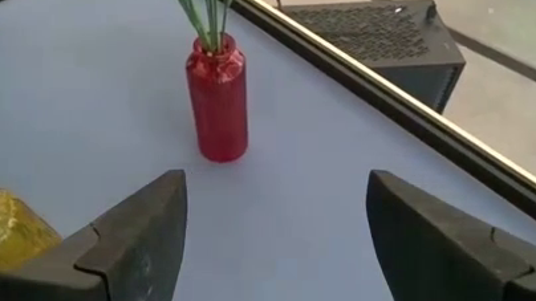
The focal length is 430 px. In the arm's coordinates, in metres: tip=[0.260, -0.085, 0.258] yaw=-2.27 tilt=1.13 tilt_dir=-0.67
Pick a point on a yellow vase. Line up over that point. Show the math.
Yellow vase: pixel (8, 235)
Where the gripper would land: below the image
Gap right in the image ~ -0.189 m
Gap up in the image ~ 0.092 m
Image right, in the arm's axes = (cos(yaw), sin(yaw)) = (cos(-2.27), sin(-2.27)) = (-0.644, -0.765)
Image up, in the arm's axes = (-sin(yaw), cos(yaw)) = (0.765, -0.644)
Move = gap right * image right + gap up * image up = -0.189 * (-0.644, -0.765) + 0.092 * (0.765, -0.644) = (0.192, 0.085) m
Goal = tip + move = (0.260, -0.085) + (0.192, 0.085) = (0.452, 0.000) m
Distance to move = sqrt(0.192**2 + 0.085**2) = 0.210 m
Lined up to begin with (within 0.02 m)? 0.210 >= 0.02, so no
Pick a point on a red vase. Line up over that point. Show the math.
Red vase: pixel (214, 69)
Where the gripper would land: below the image
Gap right in the image ~ -0.039 m
Gap up in the image ~ 0.216 m
Image right, in the arm's axes = (cos(yaw), sin(yaw)) = (cos(-2.27), sin(-2.27)) = (-0.644, -0.765)
Image up, in the arm's axes = (-sin(yaw), cos(yaw)) = (0.765, -0.644)
Move = gap right * image right + gap up * image up = -0.039 * (-0.644, -0.765) + 0.216 * (0.765, -0.644) = (0.190, -0.109) m
Goal = tip + move = (0.260, -0.085) + (0.190, -0.109) = (0.450, -0.194) m
Distance to move = sqrt(0.190**2 + (-0.109)**2) = 0.219 m
Lined up to begin with (within 0.02 m)? 0.219 >= 0.02, so no
